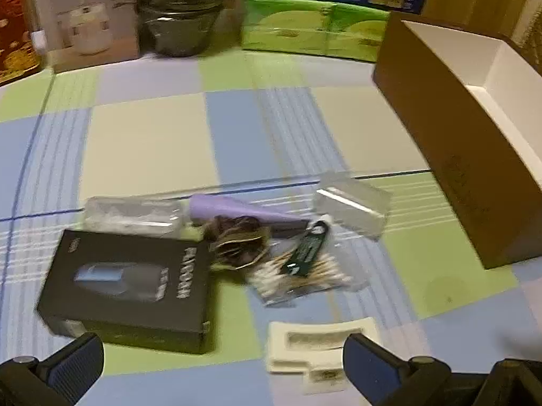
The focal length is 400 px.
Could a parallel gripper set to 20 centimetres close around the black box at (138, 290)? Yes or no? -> Yes.
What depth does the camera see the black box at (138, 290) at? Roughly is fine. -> I'd say 28 centimetres.
